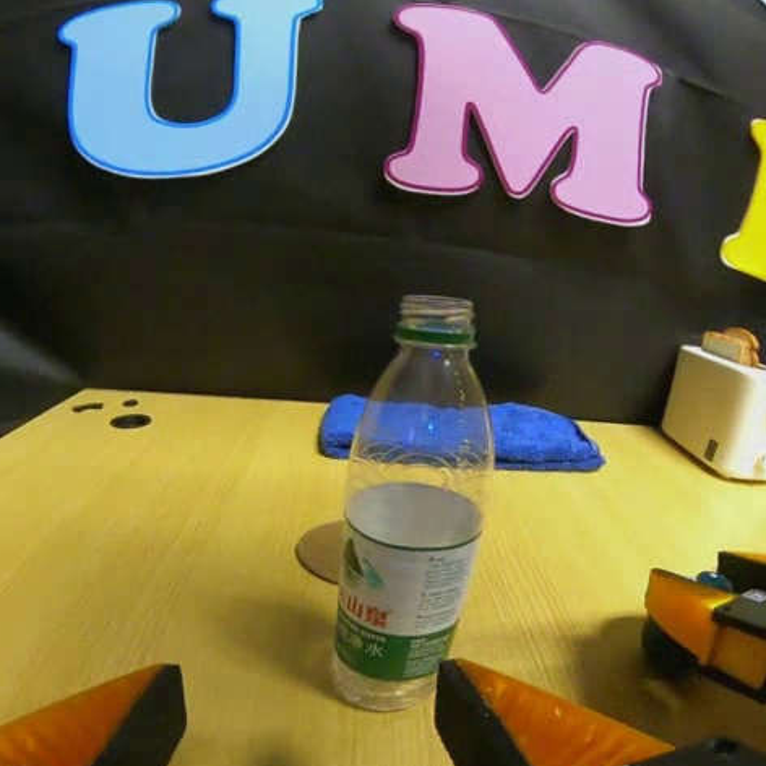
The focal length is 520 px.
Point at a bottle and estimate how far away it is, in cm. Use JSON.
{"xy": [422, 432], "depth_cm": 18.2}
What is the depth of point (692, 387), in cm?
57.0
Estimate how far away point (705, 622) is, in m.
0.181
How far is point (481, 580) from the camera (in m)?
0.342
